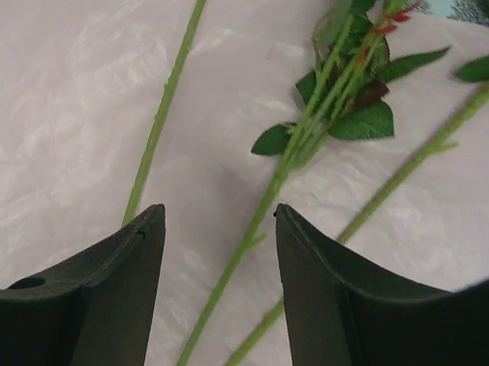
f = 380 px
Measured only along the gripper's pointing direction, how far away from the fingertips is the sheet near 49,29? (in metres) 0.141
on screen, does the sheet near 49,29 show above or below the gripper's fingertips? above
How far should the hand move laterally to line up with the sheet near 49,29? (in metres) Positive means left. 0.111
